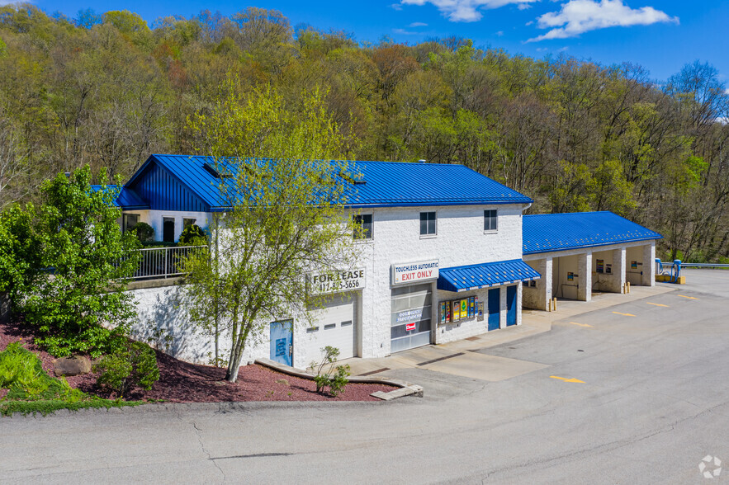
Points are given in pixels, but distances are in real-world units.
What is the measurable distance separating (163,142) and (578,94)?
45.1m

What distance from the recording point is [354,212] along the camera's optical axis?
802 inches

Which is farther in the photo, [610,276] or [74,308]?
[610,276]

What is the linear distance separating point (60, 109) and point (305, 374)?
32.6 metres

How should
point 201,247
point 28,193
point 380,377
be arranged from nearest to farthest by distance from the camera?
point 201,247 < point 380,377 < point 28,193

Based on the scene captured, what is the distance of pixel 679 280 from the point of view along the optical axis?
135 ft

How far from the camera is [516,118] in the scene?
55.0 metres

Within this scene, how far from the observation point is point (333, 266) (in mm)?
16281

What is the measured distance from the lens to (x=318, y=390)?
51.7ft

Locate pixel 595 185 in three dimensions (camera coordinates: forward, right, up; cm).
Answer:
(5525, 2371, 580)

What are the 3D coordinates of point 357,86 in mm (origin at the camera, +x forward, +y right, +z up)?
(55156, -676, 16019)

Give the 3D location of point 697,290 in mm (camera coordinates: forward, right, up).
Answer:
(38125, 23547, -3418)

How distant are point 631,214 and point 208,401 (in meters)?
53.6

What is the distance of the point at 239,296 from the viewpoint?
14.0m

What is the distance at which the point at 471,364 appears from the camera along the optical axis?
2131 centimetres

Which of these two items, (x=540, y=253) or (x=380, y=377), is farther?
(x=540, y=253)

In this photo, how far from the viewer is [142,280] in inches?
610

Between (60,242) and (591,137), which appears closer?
(60,242)

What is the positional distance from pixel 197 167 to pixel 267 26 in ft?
183

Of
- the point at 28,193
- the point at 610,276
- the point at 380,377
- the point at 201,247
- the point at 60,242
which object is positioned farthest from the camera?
the point at 610,276

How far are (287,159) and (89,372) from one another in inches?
276

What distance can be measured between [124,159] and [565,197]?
139 feet

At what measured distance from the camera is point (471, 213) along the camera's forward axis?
25266 mm
